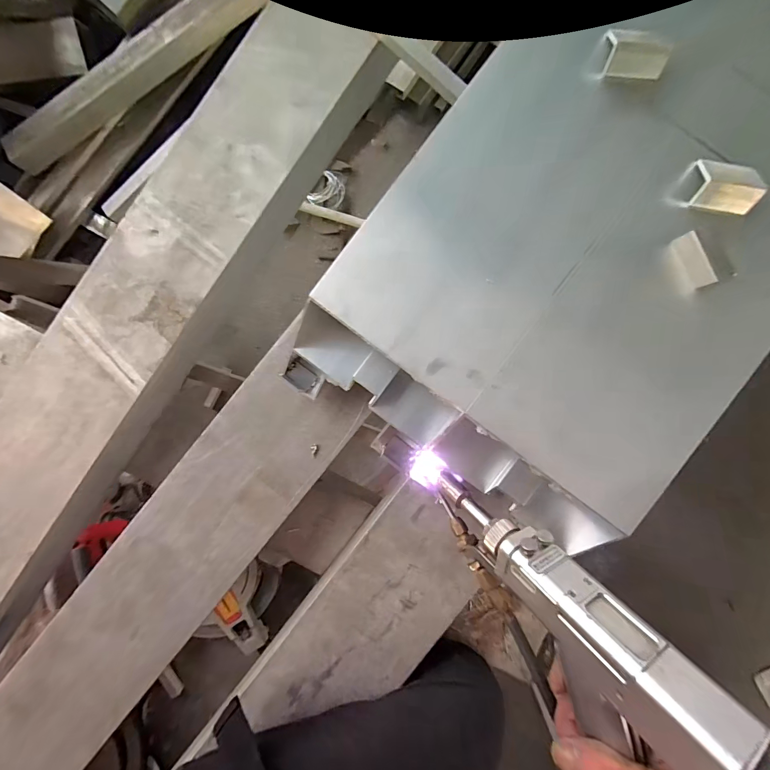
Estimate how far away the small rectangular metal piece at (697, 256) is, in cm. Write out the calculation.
Edge pixels: (680, 236), (705, 287)
Physical size ≈ 4.2 cm
Size in the image = √((705 - 680)² + (287 - 236)²) = 57 px
Focal length ≈ 380 px
Depth = focal length × physical size / size in the image = 380 × 4.2 / 57 = 28.0 cm
